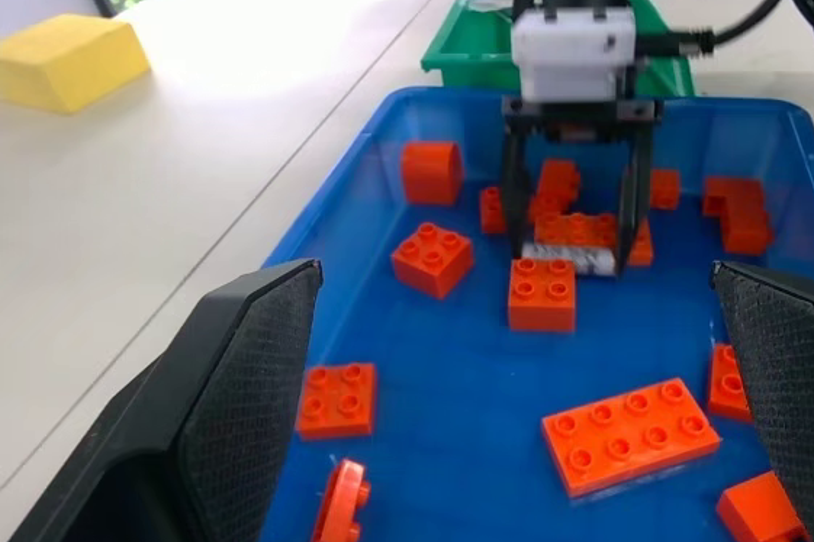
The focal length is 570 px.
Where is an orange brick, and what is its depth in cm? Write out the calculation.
Position in the image: (617, 439)
Edge pixels: (555, 459), (701, 411)
Span in pixels = √((701 − 555)² + (459 − 411)²) = 154 px
Physical span ≈ 5.9 cm
Depth = focal length × physical span ÷ span in pixels = 570 × 5.9 ÷ 154 = 21.8 cm
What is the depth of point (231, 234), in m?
0.352
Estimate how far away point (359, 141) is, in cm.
30.5
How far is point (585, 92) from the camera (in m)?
0.247
